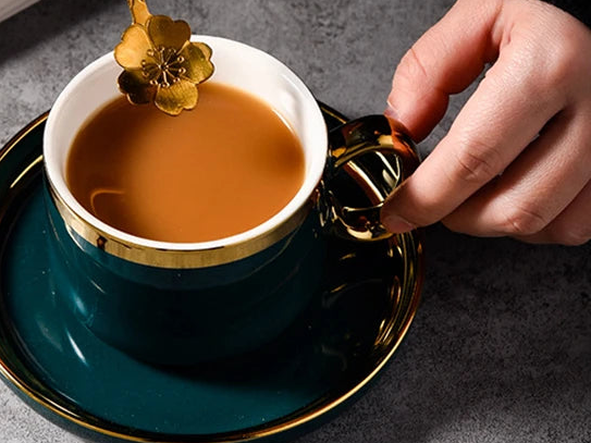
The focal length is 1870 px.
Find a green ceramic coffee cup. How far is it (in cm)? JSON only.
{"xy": [226, 269], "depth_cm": 51.9}
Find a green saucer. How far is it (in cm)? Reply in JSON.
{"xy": [159, 392], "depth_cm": 54.5}
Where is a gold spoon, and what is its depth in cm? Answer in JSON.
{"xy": [147, 35], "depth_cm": 55.5}
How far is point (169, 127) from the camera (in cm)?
55.8
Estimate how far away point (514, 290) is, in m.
0.593
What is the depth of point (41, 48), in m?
0.653
